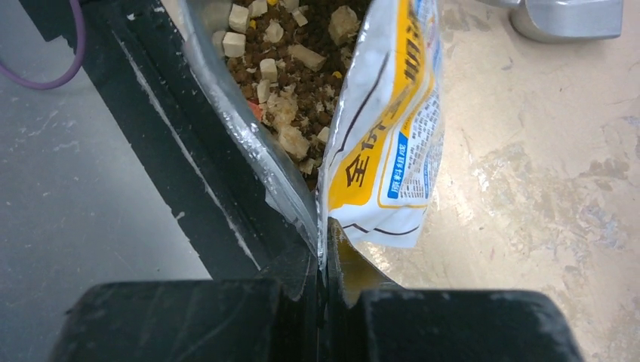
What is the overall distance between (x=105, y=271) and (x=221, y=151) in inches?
7.23

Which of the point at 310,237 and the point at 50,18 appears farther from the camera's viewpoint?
the point at 50,18

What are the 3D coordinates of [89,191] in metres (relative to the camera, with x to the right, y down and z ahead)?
(-0.260, 0.006, 0.356)

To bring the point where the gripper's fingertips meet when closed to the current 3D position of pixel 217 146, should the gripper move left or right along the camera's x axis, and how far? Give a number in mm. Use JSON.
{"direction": "left", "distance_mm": 122}

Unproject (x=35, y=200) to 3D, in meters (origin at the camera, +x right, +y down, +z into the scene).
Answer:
(-0.314, 0.017, 0.351)

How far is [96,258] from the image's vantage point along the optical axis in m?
0.357

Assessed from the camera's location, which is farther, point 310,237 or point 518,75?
point 518,75

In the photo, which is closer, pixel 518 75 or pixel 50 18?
pixel 50 18

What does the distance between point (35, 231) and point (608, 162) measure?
0.701 m

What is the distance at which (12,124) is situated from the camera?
0.349 m

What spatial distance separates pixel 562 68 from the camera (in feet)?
1.395

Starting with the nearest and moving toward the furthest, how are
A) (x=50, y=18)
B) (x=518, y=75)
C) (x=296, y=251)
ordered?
1. (x=296, y=251)
2. (x=50, y=18)
3. (x=518, y=75)

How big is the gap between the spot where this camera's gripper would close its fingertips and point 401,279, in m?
0.283

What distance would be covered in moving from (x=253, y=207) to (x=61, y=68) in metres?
0.259

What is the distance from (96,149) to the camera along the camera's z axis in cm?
35.8

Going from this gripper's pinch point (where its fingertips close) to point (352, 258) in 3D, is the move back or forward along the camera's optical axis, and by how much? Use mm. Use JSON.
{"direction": "back", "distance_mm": 51}

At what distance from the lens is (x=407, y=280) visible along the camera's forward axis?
40.1 centimetres

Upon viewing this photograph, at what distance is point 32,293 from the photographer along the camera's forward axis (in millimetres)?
350

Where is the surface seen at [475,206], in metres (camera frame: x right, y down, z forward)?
(0.187, 0.026, 0.411)

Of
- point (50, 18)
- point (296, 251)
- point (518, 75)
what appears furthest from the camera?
point (518, 75)

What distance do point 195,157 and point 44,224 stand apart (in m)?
0.176

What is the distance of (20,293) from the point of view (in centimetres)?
34.8

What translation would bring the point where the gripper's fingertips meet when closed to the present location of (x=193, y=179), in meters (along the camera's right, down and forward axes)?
(-0.147, -0.033, 0.220)

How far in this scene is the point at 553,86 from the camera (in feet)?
1.390

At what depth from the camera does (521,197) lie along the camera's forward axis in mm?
417

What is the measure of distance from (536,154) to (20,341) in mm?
639

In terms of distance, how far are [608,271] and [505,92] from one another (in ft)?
0.904
